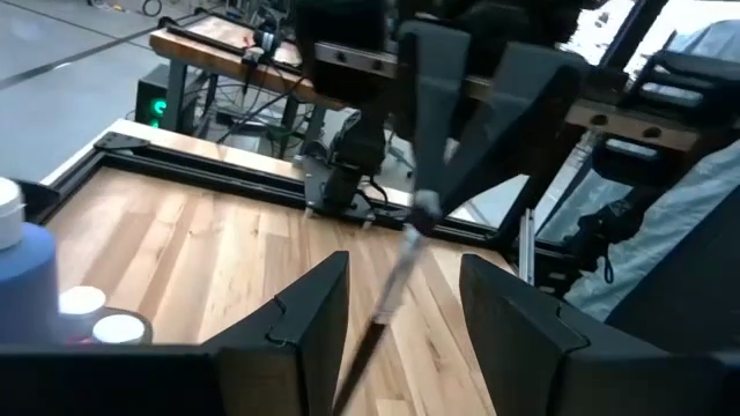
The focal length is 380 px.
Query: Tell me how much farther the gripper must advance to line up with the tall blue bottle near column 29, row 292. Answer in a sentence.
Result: Along the gripper's pointing direction, the tall blue bottle near column 29, row 292 lies ahead of the fingertips by 2.1 inches.
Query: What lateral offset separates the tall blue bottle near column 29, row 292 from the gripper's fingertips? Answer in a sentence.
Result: Measured left/right from the fingertips, the tall blue bottle near column 29, row 292 sits 6.8 inches left.
